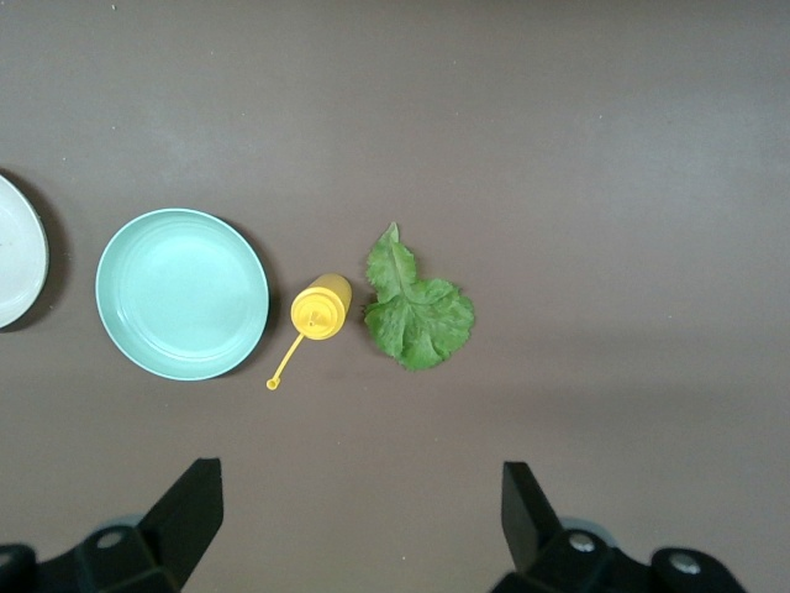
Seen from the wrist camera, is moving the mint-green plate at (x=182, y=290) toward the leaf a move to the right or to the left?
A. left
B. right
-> B
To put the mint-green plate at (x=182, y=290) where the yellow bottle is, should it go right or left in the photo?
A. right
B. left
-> A
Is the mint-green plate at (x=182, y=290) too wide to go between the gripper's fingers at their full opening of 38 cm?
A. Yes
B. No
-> B
